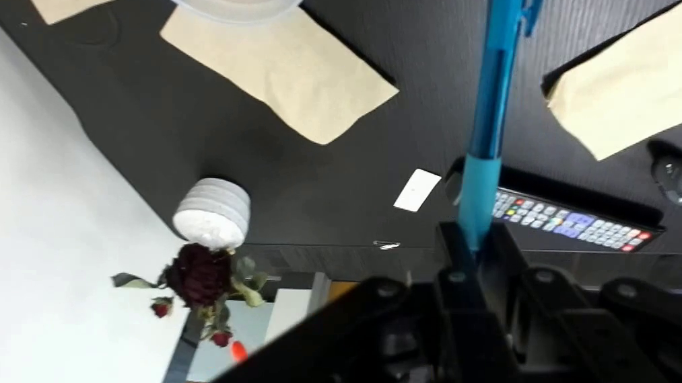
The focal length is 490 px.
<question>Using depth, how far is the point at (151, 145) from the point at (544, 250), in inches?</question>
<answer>Taking depth into account, the point at (151, 145) and the point at (544, 250) are 18.9 in apart.</answer>
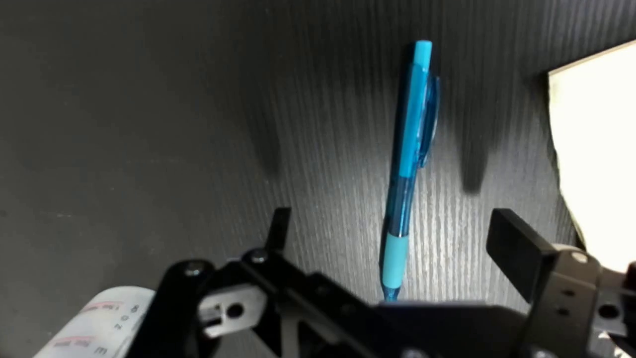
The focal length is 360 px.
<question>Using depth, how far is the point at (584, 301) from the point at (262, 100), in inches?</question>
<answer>Taking depth into account, the point at (584, 301) and the point at (262, 100) are 5.2 in apart.</answer>
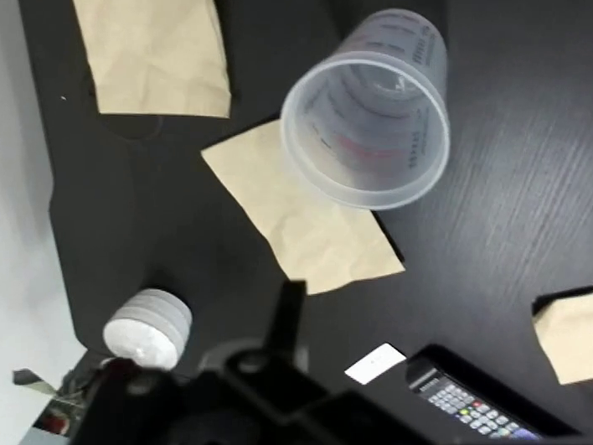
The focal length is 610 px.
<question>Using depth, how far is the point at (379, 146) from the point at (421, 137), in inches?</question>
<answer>Taking depth into account, the point at (379, 146) and the point at (421, 137) are 1.2 in apart.</answer>
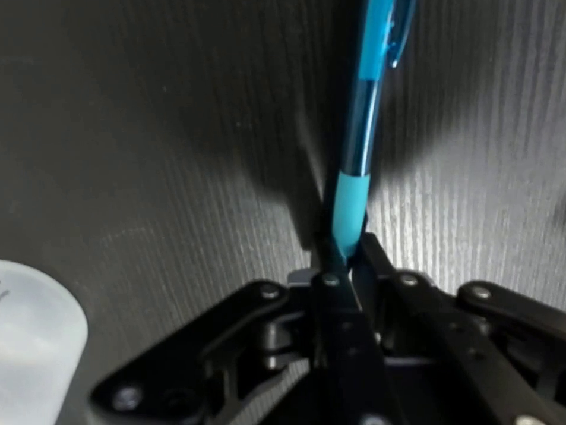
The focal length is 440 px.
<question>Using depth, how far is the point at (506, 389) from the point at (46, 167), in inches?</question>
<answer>Taking depth into account, the point at (506, 389) and the point at (46, 167) are 6.3 in apart.</answer>
